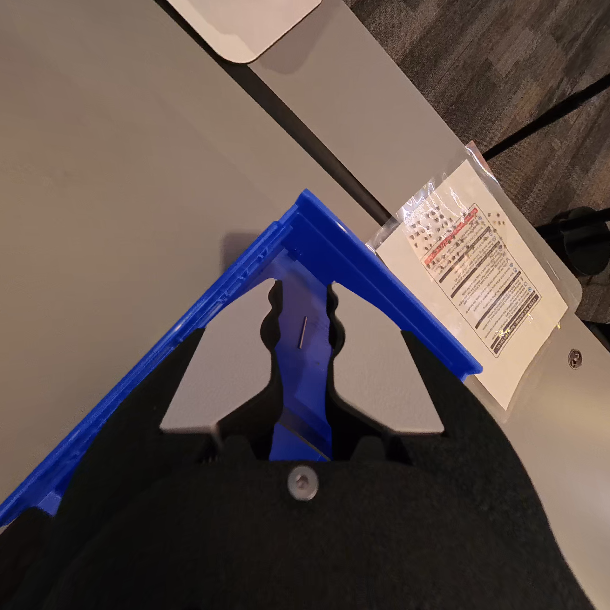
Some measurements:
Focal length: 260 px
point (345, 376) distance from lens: 3.0 inches.
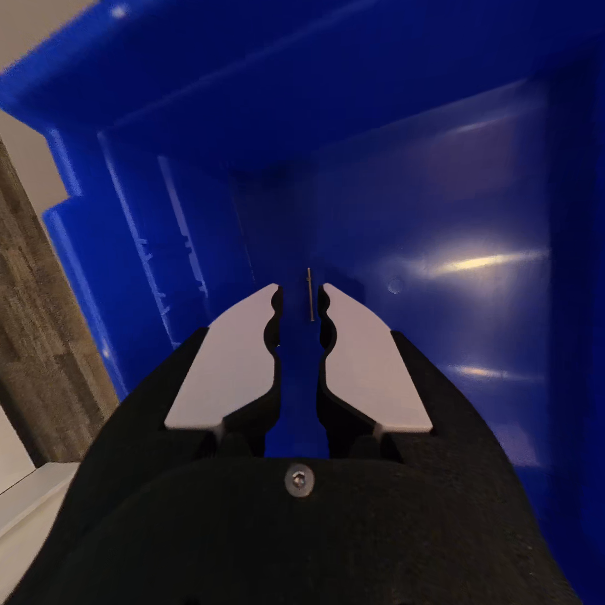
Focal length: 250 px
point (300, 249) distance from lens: 6.5 inches.
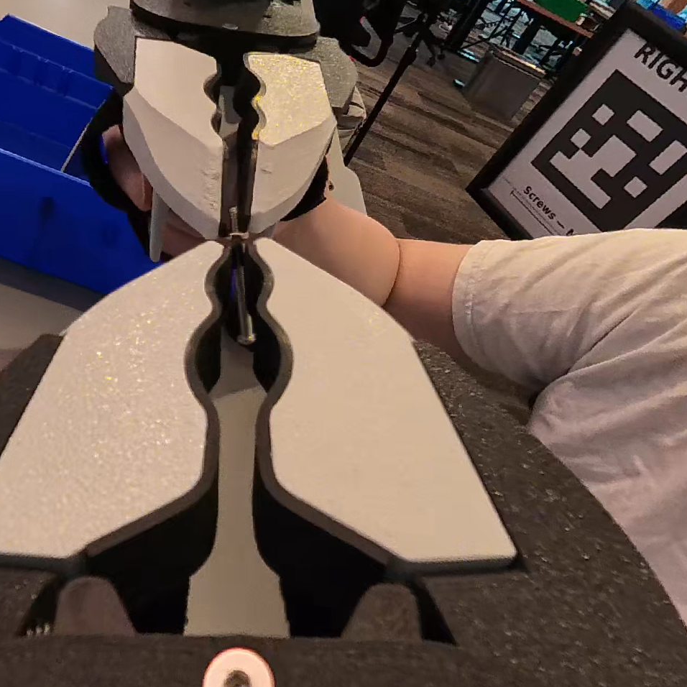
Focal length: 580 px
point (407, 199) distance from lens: 104.5 inches.
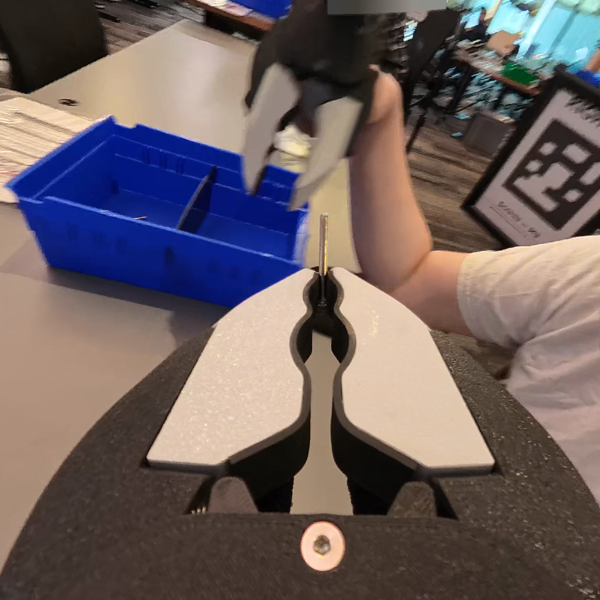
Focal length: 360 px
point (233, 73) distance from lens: 47.2 inches.
